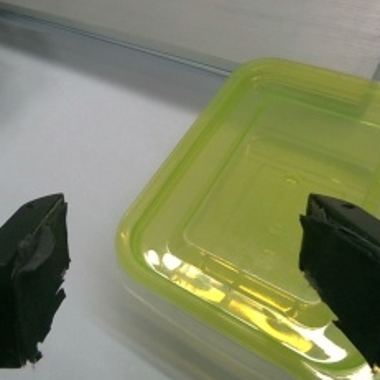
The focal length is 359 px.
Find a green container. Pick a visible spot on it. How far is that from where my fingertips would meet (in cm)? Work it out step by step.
Where the fingertips would meet: at (182, 217), depth ≈ 11.2 cm
Green container: at (290, 216), depth ≈ 20.2 cm
Forward = object depth - fingertip depth = 20.2 - 11.2 = 9.0 cm
Right of the fingertips ≈ 6.8 cm
Down from the fingertips ≈ 0.4 cm
Total distance = √(forward² + right² + down²) = √(9.0² + 6.8² + 0.4²) = 11.3 cm
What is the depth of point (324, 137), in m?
0.231
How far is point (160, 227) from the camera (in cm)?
21.0
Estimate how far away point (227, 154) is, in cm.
23.2
